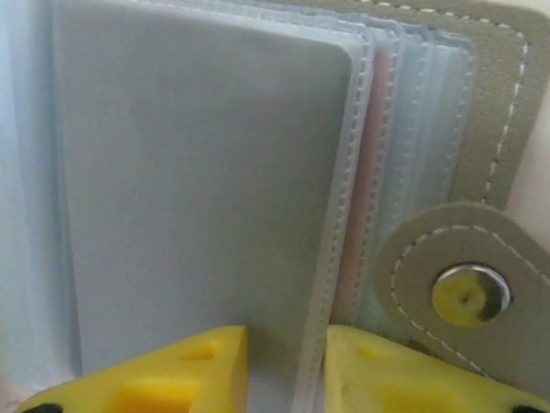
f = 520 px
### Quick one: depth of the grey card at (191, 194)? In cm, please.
9.5cm

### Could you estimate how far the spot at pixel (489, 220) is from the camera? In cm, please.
7.8cm

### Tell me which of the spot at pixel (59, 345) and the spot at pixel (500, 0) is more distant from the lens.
the spot at pixel (59, 345)

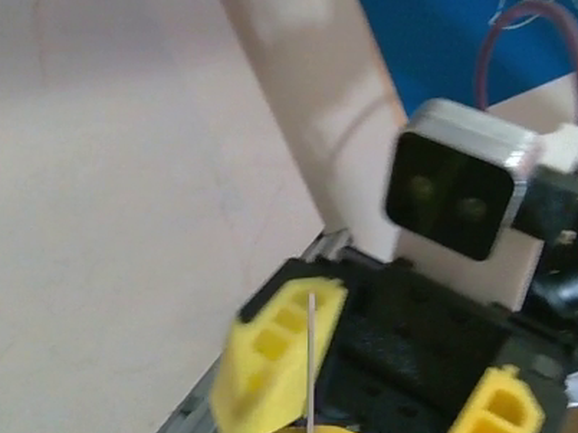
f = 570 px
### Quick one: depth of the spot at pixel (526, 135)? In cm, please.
17.2cm

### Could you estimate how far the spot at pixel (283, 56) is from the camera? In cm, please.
70.4cm

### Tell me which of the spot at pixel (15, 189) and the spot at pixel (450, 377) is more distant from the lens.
the spot at pixel (15, 189)

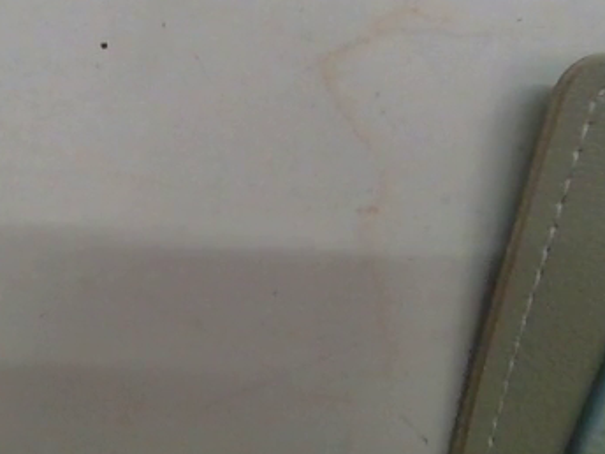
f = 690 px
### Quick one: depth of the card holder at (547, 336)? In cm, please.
8.2cm

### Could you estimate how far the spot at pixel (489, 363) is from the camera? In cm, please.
8.2cm

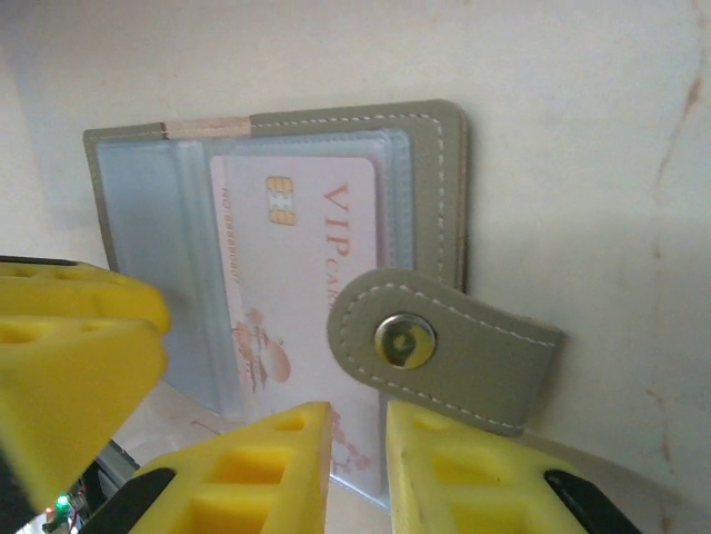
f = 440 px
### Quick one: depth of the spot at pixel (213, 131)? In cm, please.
12.5cm

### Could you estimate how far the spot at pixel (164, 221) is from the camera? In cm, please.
15.0cm

